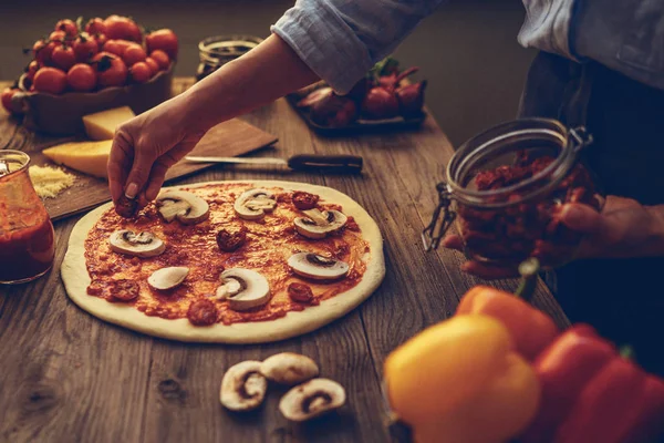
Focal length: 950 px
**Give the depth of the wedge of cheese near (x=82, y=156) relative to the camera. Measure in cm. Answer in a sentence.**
The wedge of cheese near (x=82, y=156) sits about 113.3 centimeters away.

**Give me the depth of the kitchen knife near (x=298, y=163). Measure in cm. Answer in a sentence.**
It's 117.0 centimeters away.

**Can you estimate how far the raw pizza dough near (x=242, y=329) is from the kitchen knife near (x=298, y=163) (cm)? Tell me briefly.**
Around 33.7 centimeters, point to point.

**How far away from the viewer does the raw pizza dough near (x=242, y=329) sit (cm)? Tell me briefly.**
Around 88.2 centimeters.

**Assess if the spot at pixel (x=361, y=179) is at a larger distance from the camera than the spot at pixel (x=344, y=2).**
Yes.

